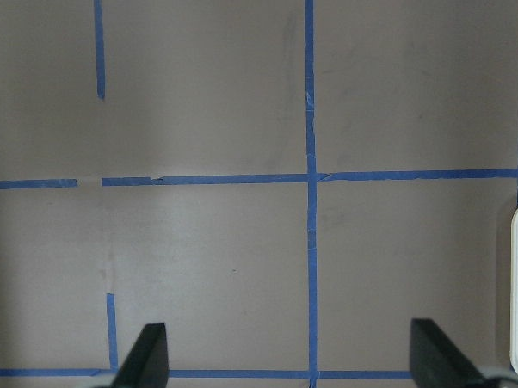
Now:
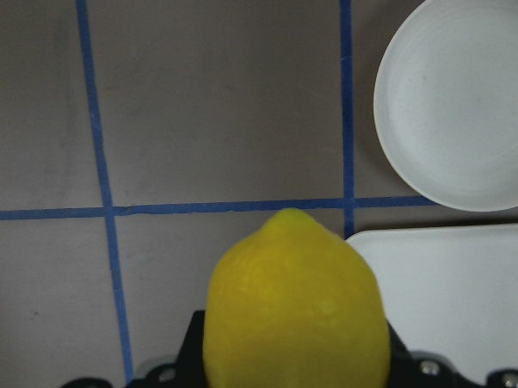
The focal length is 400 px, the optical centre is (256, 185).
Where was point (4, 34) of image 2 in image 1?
[239, 26]
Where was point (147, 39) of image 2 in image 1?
[360, 32]
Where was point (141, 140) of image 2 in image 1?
[347, 116]
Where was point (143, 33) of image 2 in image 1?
[357, 28]
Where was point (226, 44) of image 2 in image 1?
[426, 38]
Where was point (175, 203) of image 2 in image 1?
[371, 171]
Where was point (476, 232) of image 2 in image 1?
out of view
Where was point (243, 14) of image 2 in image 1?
[441, 14]
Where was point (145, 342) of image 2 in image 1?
[332, 299]
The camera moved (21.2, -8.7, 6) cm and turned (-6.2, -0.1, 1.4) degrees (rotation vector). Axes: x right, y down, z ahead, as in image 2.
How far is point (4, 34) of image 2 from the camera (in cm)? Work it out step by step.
Same point in image 1: (239, 26)
Lens distortion: small
With the camera's turn undone = (239, 26) rotated by (6.2, 0.1, -1.4) degrees = (234, -26)
Disparity in x = 234 - 4 = 230 px
Pixels from centre = 234 - 256 = -22 px
Depth = (focal length × move right - pixels from centre × move ahead) / disparity = (400 × 21.2 - (-22) × 6) / 230 = (8480 - (-132)) / 230 = 8612 / 230 = 37.4 cm
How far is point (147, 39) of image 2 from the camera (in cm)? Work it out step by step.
Same point in image 1: (360, 32)
Lens distortion: small
With the camera's turn undone = (360, 32) rotated by (6.2, 0.1, -1.4) degrees = (361, -23)
Disparity in x = 361 - 147 = 214 px
Pixels from centre = 361 - 256 = 105 px
Depth = (focal length × move right - pixels from centre × move ahead) / disparity = (400 × 21.2 - 105 × 6) / 214 = (8480 - 630) / 214 = 7850 / 214 = 36.7 cm
